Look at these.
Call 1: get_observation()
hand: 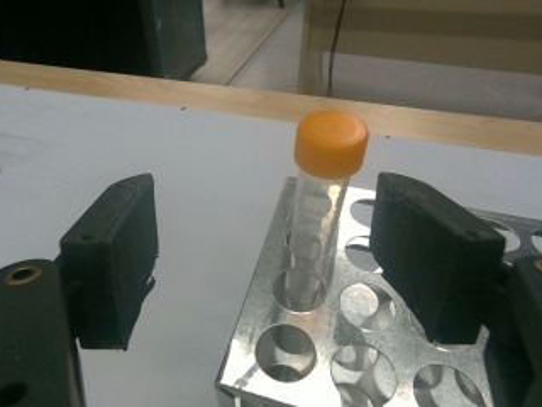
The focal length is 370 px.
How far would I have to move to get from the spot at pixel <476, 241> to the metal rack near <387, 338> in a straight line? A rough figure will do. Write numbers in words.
fifty-eight millimetres
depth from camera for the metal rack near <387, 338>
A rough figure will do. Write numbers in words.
one hundred nineteen millimetres
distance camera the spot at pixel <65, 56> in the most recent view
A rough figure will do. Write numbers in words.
one thousand two hundred fifty-six millimetres
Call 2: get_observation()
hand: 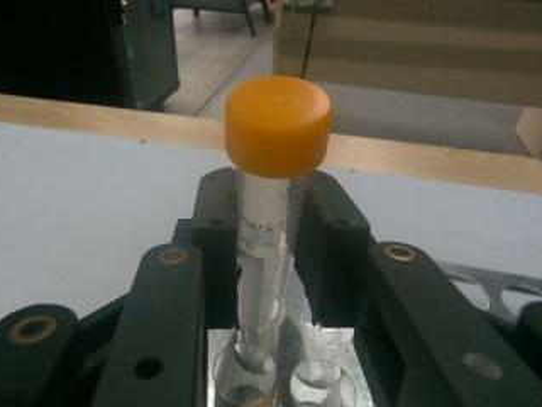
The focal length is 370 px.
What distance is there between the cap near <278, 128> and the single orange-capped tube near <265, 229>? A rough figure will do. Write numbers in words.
twenty-eight millimetres
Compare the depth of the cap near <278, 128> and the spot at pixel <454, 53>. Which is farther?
the spot at pixel <454, 53>
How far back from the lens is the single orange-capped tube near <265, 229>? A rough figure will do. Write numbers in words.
eighty-five millimetres
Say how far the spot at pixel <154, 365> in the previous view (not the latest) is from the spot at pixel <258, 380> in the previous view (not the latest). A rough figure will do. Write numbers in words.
ninety-five millimetres
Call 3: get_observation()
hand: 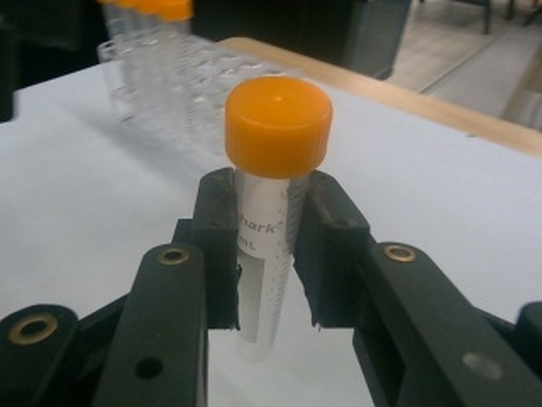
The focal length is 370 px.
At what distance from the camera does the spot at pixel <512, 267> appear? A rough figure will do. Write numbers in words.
two hundred forty-seven millimetres
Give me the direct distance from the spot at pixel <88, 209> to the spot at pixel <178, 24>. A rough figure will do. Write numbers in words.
one hundred forty-three millimetres
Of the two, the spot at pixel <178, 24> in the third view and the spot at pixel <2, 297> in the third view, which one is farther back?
the spot at pixel <178, 24> in the third view
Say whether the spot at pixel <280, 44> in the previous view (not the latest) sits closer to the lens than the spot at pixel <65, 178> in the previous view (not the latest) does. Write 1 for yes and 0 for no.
0
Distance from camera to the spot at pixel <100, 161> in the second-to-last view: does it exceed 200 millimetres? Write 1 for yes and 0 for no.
1
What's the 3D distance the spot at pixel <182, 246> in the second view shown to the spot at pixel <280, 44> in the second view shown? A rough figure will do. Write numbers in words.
one thousand four hundred forty-one millimetres
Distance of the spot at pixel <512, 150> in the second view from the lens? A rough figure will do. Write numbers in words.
one thousand seven hundred eighty-three millimetres
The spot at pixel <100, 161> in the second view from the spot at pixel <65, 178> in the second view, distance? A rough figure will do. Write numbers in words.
thirty-six millimetres
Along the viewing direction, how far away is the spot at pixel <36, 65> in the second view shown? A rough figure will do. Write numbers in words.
one thousand one hundred eighty-five millimetres
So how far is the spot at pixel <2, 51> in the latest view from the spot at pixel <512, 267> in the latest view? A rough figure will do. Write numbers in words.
two hundred eighty-three millimetres
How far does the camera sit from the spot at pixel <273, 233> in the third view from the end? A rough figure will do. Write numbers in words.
one hundred fifty-two millimetres
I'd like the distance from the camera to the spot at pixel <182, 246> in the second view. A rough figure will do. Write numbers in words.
seventy-four millimetres
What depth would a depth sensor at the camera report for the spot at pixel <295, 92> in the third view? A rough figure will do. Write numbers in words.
sixty-eight millimetres
